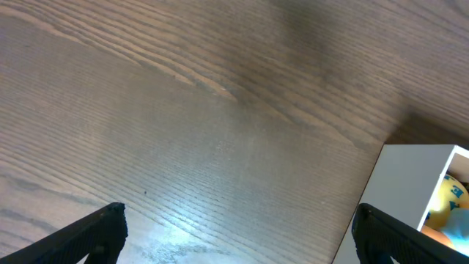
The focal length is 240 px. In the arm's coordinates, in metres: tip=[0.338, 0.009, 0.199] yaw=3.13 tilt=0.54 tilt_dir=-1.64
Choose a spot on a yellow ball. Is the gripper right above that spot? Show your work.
Yellow ball: pixel (451, 194)
Going straight down, the gripper lands at: (229, 172)
Error right in the picture ≈ 0.232 m
Error up in the picture ≈ -0.016 m
Picture right, in the arm's axes = (cos(yaw), sin(yaw)) = (cos(3.13), sin(3.13)) = (-1.000, 0.012)
Picture up, in the arm's axes = (-sin(yaw), cos(yaw)) = (-0.012, -1.000)
Move = error right · picture right + error up · picture up = 0.232 · (-1.000, 0.012) + (-0.016) · (-0.012, -1.000) = (-0.232, 0.019) m
Target = tip + move = (0.338, 0.009) + (-0.232, 0.019) = (0.106, 0.028) m
Length of the move = √((-0.232)² + 0.019²) = 0.233 m
Lined up (within 0.02 m)? 0.233 ≥ 0.02, so no
